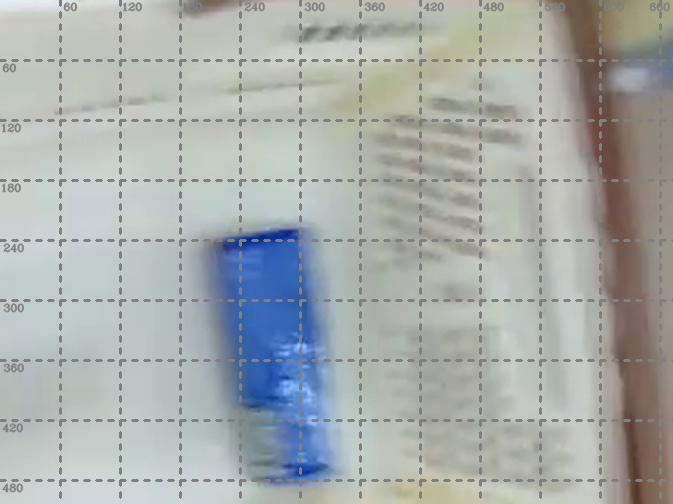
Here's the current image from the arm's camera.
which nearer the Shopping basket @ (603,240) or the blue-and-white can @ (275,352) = The Shopping basket.
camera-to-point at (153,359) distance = 44 cm.
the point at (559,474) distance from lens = 36 cm.
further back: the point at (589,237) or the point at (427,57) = The point at (427,57).
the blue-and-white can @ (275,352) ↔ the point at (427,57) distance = 17 cm.
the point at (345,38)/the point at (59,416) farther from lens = The point at (59,416).
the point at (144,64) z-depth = 32 cm.
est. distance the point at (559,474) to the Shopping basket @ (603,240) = 11 cm.
